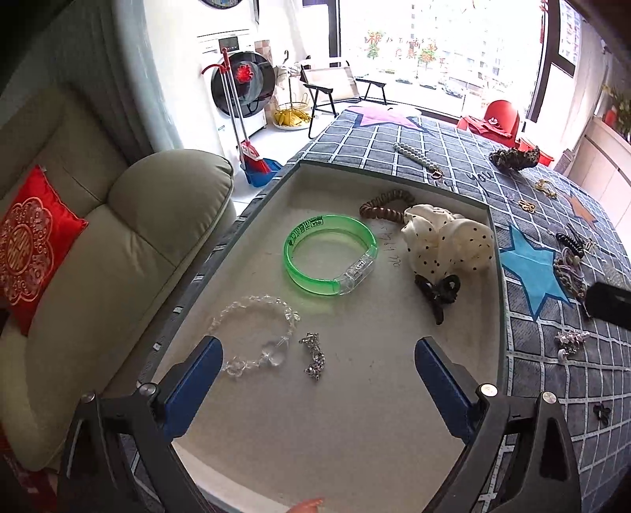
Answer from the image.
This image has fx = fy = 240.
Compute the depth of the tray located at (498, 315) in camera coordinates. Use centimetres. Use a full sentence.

The estimated depth of the tray located at (498, 315) from the camera is 13.8 cm.

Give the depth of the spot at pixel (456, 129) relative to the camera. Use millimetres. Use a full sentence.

In camera coordinates, the spot at pixel (456, 129) has a depth of 419 mm.

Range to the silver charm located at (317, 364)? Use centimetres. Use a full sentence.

The silver charm located at (317, 364) lies at roughly 15.3 cm from the camera.

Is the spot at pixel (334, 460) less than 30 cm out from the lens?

Yes.

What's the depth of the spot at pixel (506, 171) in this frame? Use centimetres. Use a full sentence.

The depth of the spot at pixel (506, 171) is 31.2 cm.

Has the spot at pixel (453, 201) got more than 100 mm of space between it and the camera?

Yes.

